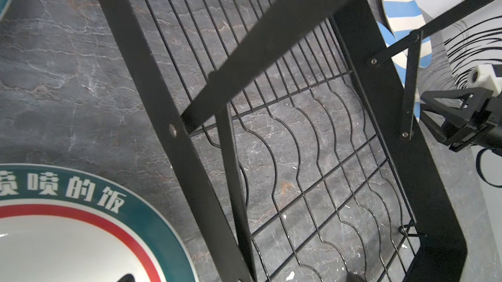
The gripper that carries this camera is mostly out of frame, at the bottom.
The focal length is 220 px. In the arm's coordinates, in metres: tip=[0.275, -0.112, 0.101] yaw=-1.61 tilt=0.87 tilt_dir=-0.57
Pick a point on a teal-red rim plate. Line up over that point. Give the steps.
Teal-red rim plate: pixel (29, 265)
Going straight down, the gripper lands at: (190, 257)
Error right in the picture ~ -0.088 m
Error up in the picture ~ 0.002 m
Picture right, in the arm's axes = (cos(yaw), sin(yaw)) = (cos(-1.61), sin(-1.61)) = (-0.039, -0.999)
Picture up, in the arm's axes = (-sin(yaw), cos(yaw)) = (0.999, -0.039)
Move = error right * picture right + error up * picture up = -0.088 * (-0.039, -0.999) + 0.002 * (0.999, -0.039) = (0.005, 0.088) m
Target = tip + move = (0.275, -0.112) + (0.005, 0.088) = (0.280, -0.024) m
Length of the move = sqrt(0.005**2 + 0.088**2) = 0.088 m
Lined up before the move (within 0.02 m)? 0.088 >= 0.02, so no
